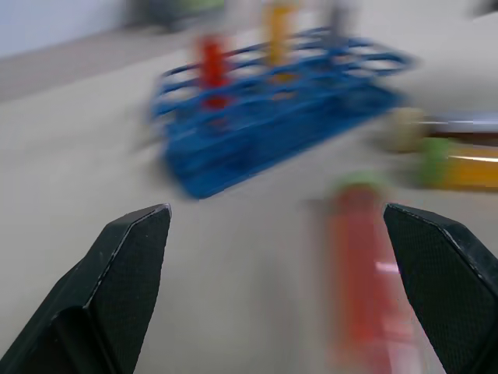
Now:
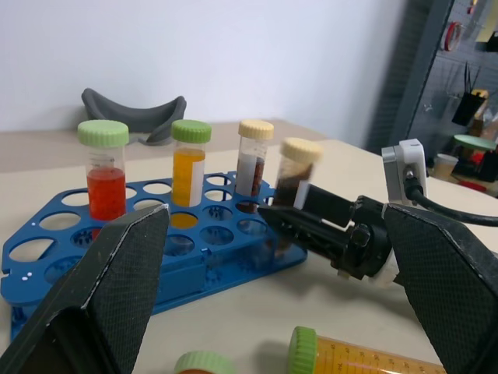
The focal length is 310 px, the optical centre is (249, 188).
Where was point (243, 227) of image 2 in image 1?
[345, 74]
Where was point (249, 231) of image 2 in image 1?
[352, 77]
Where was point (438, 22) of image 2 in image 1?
out of view
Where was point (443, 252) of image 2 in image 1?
on the gripper
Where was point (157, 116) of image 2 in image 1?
out of view
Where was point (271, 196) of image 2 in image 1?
[362, 41]
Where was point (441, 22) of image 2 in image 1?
out of view
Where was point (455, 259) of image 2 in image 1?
on the gripper
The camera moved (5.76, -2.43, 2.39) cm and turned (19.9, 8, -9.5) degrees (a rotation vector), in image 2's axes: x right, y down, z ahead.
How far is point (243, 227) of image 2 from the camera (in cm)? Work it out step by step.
In image 1: (345, 74)
Lens distortion: small
Without the rotation = (345, 74) rotated by (-19.9, -8, 9.5) degrees = (303, 200)
Shift in x = 303 − 243 = 60 px
Pixels from centre = 303 − 249 = 54 px
Depth = (focal length × move right − pixels from centre × move ahead) ÷ shift = (310 × 5.76 − 54 × 2.39) ÷ 60 = (1785.6 − 129.06) ÷ 60 = 1656.54 ÷ 60 = 27.6 cm
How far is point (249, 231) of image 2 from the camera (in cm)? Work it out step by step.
In image 1: (352, 77)
Lens distortion: small
Without the rotation = (352, 77) rotated by (-19.9, -8, 9.5) degrees = (309, 204)
Shift in x = 309 − 249 = 60 px
Pixels from centre = 309 − 249 = 60 px
Depth = (focal length × move right − pixels from centre × move ahead) ÷ shift = (310 × 5.76 − 60 × 2.39) ÷ 60 = (1785.6 − 143.4) ÷ 60 = 1642.2 ÷ 60 = 27.4 cm
